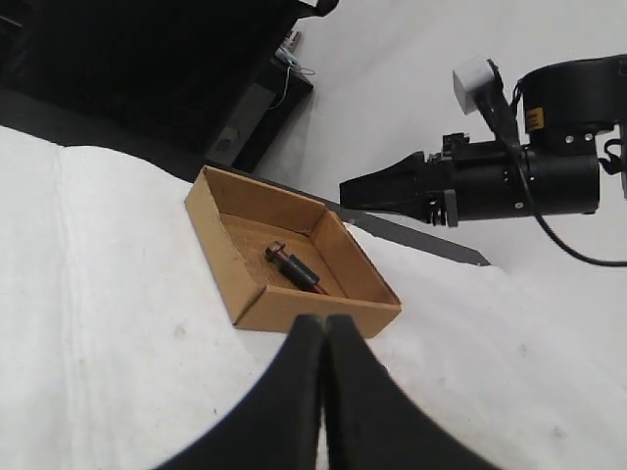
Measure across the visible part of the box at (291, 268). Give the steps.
Physical size ≈ 18.4 cm
Endpoints: (198, 238), (400, 303)
Size in the image = √((400 − 198)² + (303 − 238)²) = 212 px
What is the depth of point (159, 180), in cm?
43.6
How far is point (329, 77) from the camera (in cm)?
154.6
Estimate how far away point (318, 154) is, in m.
1.467
